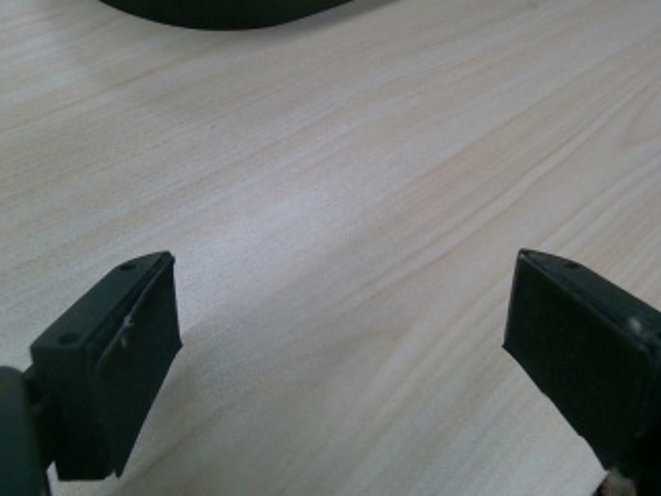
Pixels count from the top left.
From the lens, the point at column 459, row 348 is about 0.15 m away.
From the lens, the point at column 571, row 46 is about 0.22 m away.
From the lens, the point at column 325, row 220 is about 0.15 m away.
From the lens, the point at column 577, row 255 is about 0.17 m away.
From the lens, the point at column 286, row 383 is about 0.13 m away.
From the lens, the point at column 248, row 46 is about 0.17 m away.
